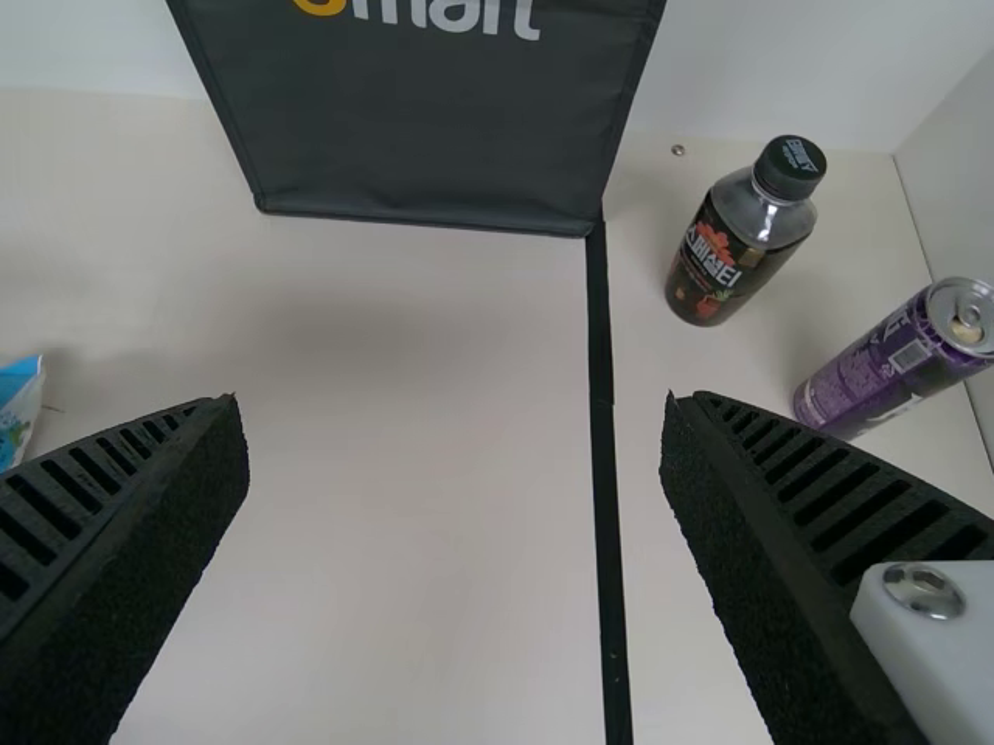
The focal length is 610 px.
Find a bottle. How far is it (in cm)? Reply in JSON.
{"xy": [754, 218], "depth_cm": 40.3}
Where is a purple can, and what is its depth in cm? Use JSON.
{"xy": [934, 342], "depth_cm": 35.0}
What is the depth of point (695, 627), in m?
0.410
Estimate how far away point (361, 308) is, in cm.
49.6
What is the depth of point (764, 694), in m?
0.073
